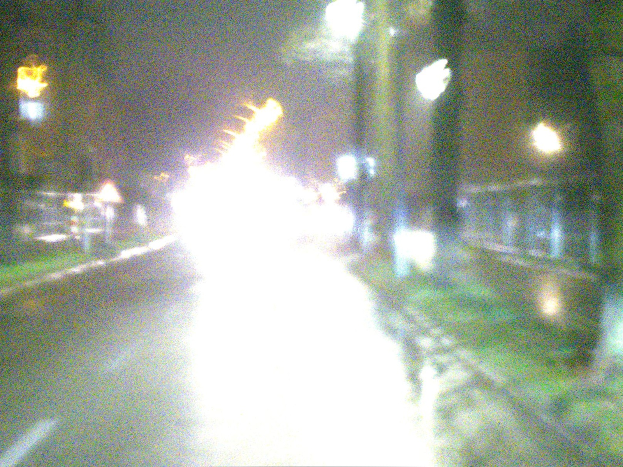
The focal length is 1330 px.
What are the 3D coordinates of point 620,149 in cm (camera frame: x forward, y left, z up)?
(974, -225, 61)

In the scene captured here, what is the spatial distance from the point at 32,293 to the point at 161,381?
44.7ft

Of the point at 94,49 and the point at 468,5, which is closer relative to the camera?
the point at 468,5

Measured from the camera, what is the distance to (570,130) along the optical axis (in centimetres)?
989

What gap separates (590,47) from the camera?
1009 centimetres

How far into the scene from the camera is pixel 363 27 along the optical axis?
44.7 meters

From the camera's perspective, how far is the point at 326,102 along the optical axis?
167 feet

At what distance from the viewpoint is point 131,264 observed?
4448cm

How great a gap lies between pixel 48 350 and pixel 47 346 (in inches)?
7.5

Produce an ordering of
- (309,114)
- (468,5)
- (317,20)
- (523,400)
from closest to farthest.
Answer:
(523,400)
(468,5)
(317,20)
(309,114)

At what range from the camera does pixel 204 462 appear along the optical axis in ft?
26.4

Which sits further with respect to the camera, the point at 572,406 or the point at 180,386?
the point at 180,386

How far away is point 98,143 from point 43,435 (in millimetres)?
35859

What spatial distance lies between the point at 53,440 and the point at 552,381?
4.08 m

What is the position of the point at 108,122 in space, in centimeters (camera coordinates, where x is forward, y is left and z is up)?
(4408, 670, 364)

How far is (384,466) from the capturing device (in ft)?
26.0

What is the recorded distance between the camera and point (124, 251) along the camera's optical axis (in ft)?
145

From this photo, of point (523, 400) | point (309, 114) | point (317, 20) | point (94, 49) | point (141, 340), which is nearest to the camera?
point (523, 400)

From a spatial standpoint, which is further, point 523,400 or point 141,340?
point 141,340

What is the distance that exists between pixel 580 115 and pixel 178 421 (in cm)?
366

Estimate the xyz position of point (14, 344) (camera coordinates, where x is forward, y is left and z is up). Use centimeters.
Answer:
(1477, 329, -123)

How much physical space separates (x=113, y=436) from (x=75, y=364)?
434 cm

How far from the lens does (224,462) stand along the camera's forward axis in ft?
26.1
